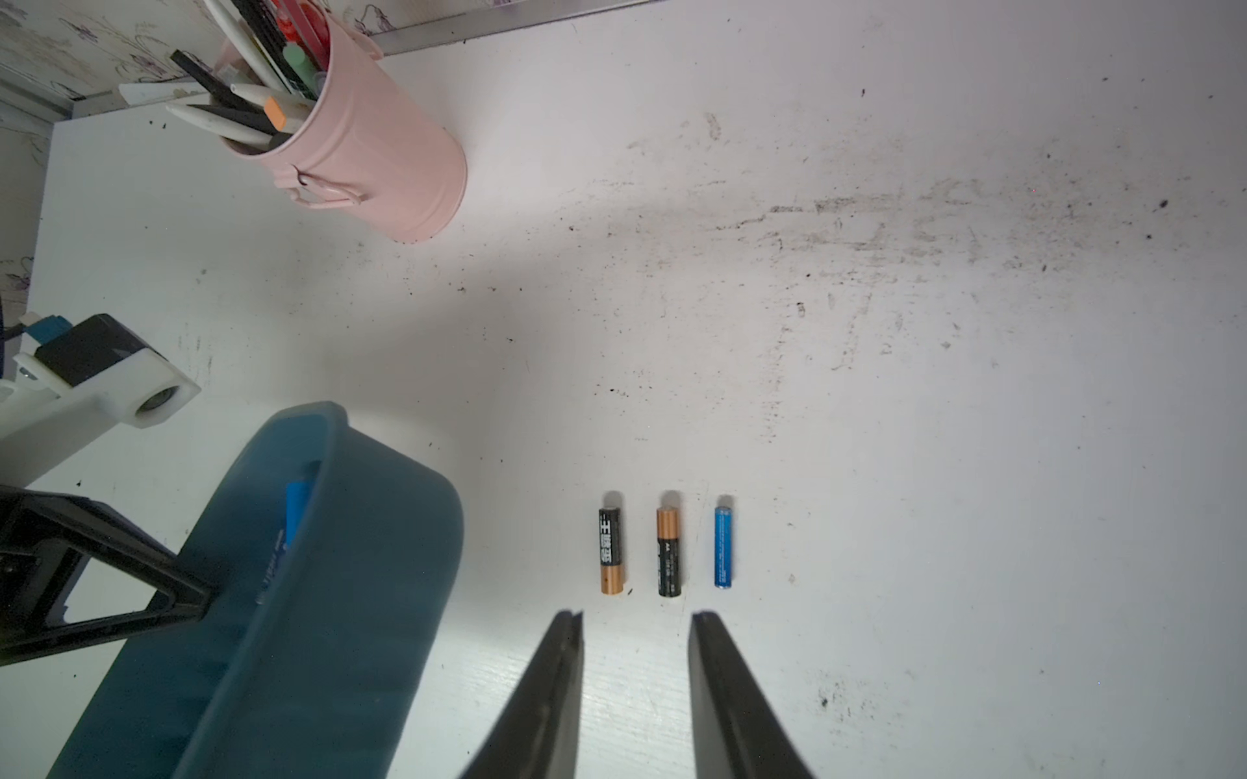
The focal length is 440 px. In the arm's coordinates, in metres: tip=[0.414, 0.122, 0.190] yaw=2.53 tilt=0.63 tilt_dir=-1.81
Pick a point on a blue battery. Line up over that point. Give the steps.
Blue battery: pixel (721, 512)
Spot straight below the gripper: (702, 511)
Error right in the picture ≈ 0.012 m
Error up in the picture ≈ 0.001 m
Picture right, in the arm's axes = (cos(yaw), sin(yaw)) = (cos(2.53), sin(2.53)) = (-0.819, 0.574)
Picture up, in the arm's axes = (-sin(yaw), cos(yaw)) = (-0.574, -0.819)
Move = error right * picture right + error up * picture up = 0.012 * (-0.819, 0.574) + 0.001 * (-0.574, -0.819) = (-0.010, 0.006) m
Target = tip + move = (0.414, 0.122) + (-0.010, 0.006) = (0.404, 0.128) m
Distance to move = sqrt((-0.010)^2 + 0.006^2) = 0.012 m
Lined up before moving (within 0.02 m)? 0.012 < 0.02, so yes
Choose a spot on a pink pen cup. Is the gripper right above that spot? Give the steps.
Pink pen cup: pixel (374, 160)
Spot straight below the gripper: (702, 511)
Error right in the picture ≈ -0.191 m
Error up in the picture ≈ 0.201 m
Picture right, in the arm's axes = (cos(yaw), sin(yaw)) = (cos(2.53), sin(2.53)) = (-0.819, 0.574)
Picture up, in the arm's axes = (-sin(yaw), cos(yaw)) = (-0.574, -0.819)
Move = error right * picture right + error up * picture up = -0.191 * (-0.819, 0.574) + 0.201 * (-0.574, -0.819) = (0.041, -0.274) m
Target = tip + move = (0.414, 0.122) + (0.041, -0.274) = (0.455, -0.152) m
Distance to move = sqrt(0.041^2 + (-0.274)^2) = 0.277 m
Lined up (within 0.02 m)? 0.277 >= 0.02, so no
